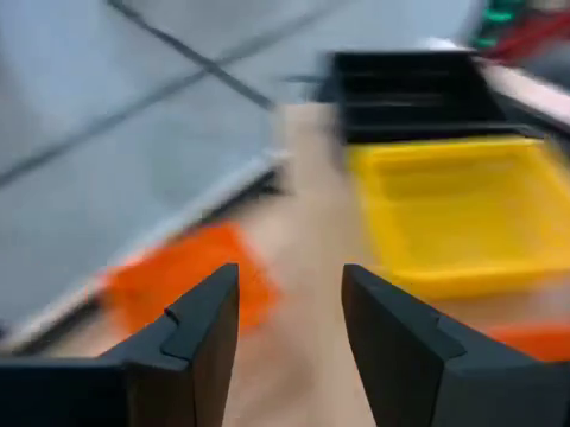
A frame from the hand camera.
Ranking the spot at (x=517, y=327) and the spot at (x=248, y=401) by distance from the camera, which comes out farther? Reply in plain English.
Looks like the spot at (x=248, y=401).
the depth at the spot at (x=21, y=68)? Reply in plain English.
Roughly 213.4 cm from the viewpoint.
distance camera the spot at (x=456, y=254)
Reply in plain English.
Maybe 32.1 cm.
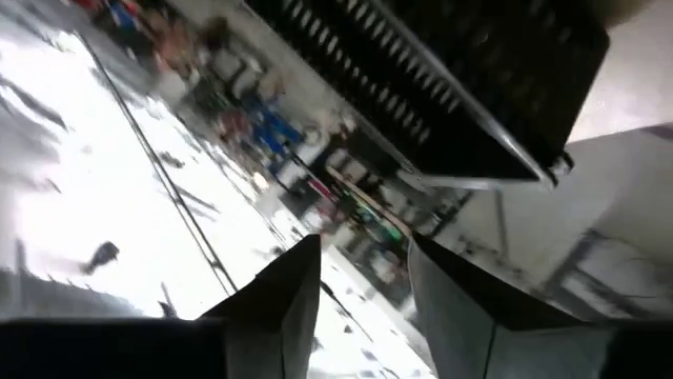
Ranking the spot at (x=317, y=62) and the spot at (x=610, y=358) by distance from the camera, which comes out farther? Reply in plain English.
Looks like the spot at (x=317, y=62).
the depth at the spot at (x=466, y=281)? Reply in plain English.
Roughly 7.2 cm from the viewpoint.
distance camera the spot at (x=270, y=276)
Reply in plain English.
Maybe 7.4 cm.
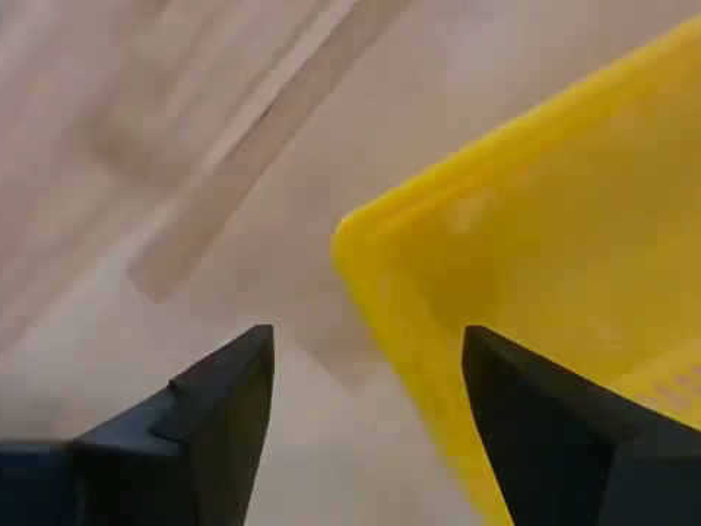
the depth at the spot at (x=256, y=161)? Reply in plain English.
Roughly 16.7 cm from the viewpoint.
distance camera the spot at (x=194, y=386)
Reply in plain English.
Maybe 7.1 cm.
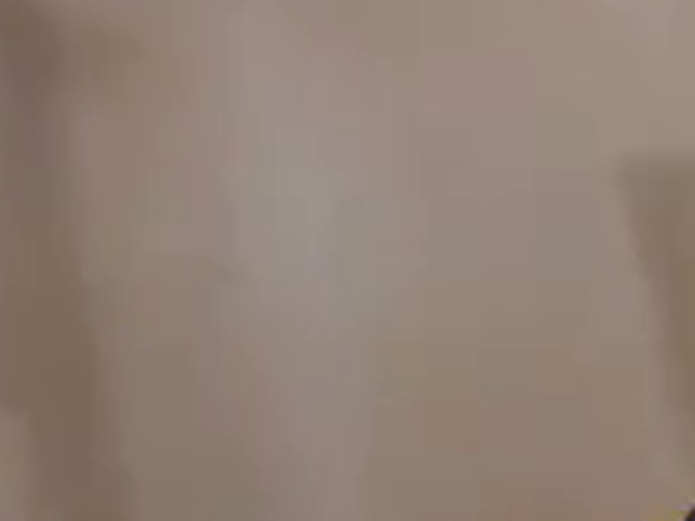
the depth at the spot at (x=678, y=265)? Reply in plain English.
Roughly 18.6 cm from the viewpoint.
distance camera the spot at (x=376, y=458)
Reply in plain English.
Maybe 18.2 cm.
